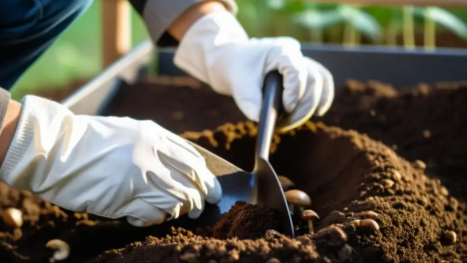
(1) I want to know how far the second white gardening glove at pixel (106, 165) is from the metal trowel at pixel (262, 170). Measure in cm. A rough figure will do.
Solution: 17 cm
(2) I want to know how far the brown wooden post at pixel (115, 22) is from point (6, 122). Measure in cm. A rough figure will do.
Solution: 81 cm
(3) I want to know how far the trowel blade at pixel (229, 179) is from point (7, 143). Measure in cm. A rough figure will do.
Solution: 24 cm
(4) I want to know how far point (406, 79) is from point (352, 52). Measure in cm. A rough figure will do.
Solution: 10 cm
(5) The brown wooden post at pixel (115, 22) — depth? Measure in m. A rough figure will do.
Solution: 1.62 m
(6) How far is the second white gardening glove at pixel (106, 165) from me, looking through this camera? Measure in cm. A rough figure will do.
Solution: 87 cm
